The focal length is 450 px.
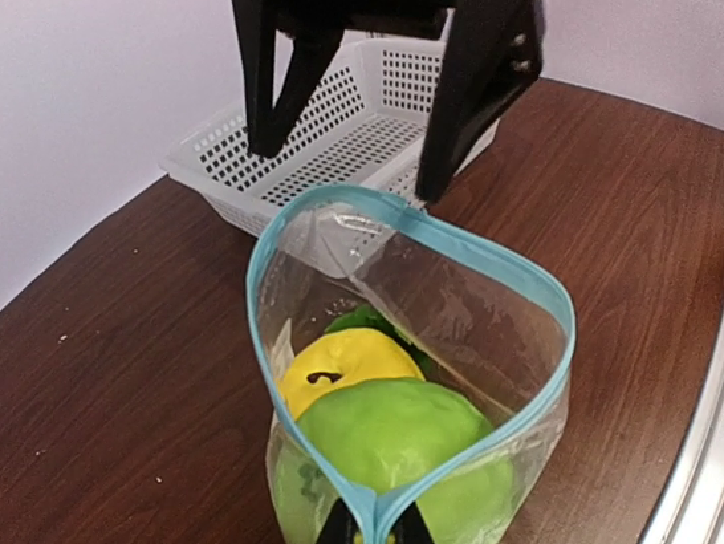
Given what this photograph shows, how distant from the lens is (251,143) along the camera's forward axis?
0.545 feet

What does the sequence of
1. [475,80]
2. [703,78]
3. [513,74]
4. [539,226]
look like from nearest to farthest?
[475,80], [513,74], [539,226], [703,78]

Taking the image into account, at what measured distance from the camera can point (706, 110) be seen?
0.519 metres

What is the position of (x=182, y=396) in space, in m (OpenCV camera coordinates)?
(-0.149, 0.101, 0.339)

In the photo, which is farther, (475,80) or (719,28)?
(719,28)

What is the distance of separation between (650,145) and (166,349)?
1.940ft

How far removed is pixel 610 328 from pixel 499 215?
0.525 ft

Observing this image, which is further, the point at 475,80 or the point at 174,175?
the point at 174,175

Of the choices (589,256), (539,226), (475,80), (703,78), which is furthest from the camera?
(703,78)

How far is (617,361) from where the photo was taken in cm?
28.5

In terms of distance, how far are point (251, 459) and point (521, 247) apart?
28.6 centimetres

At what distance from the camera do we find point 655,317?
30.2cm

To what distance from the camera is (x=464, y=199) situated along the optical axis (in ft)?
1.457

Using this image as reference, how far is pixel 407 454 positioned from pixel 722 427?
0.274 metres

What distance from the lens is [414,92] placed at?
0.552m

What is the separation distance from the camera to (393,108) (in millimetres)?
585

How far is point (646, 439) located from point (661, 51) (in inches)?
22.94

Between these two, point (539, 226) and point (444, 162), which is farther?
point (539, 226)

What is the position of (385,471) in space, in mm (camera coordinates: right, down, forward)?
(6, 49, 101)

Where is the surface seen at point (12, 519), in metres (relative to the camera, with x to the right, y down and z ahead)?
(-0.313, 0.216, 0.270)

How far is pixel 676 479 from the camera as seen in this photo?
215 mm

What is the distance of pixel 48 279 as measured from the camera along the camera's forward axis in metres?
0.509

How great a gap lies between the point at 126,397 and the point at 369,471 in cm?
32.9
